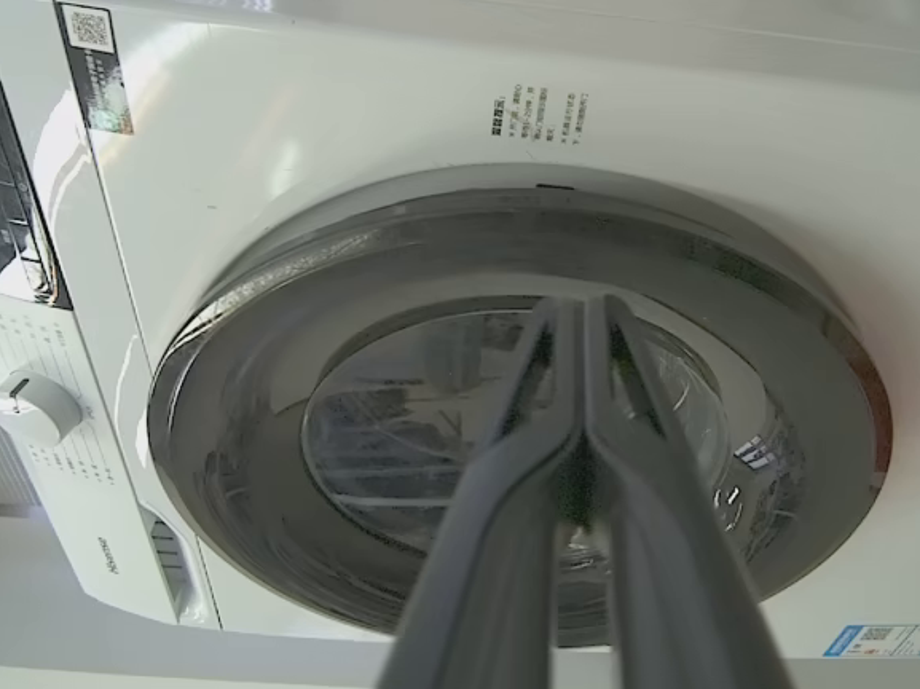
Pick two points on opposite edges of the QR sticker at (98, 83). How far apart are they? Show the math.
True size ~ 6.5 cm
Opposite edges: (81, 5), (109, 132)
Size in pixels = sqrt((109 - 81)**2 + (132 - 5)**2) = 130 px
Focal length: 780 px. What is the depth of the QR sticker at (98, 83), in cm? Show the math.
Distance = focal length * true size / size in pixels = 780 * 6.5 / 130 = 39.0 cm
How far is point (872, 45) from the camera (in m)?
0.447
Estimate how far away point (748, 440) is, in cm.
54.3
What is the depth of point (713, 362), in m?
0.502
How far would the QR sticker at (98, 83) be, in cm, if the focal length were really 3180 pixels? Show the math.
Distance = focal length * true size / size in pixels = 3180 * 6.5 / 130 = 159.0 cm
